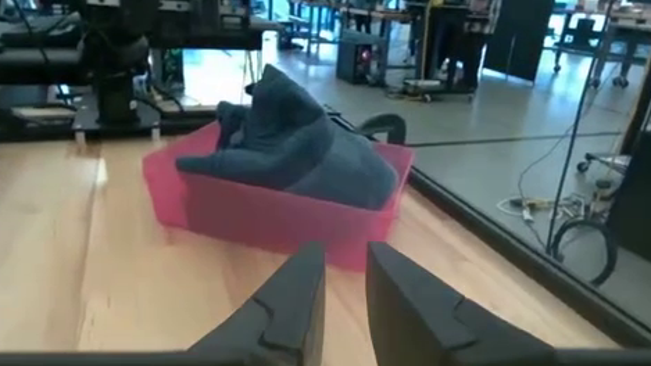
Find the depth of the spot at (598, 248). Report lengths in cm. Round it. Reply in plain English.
The spot at (598, 248) is at a depth of 211 centimetres.

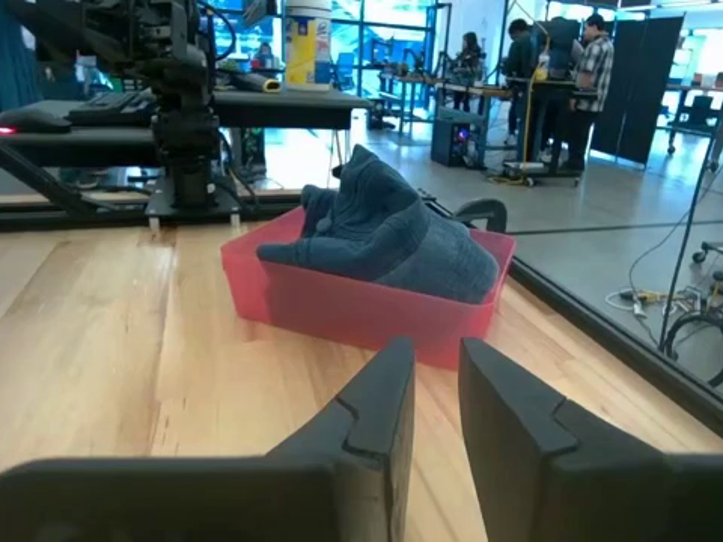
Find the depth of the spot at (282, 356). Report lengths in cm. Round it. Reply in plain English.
The spot at (282, 356) is at a depth of 42 centimetres.

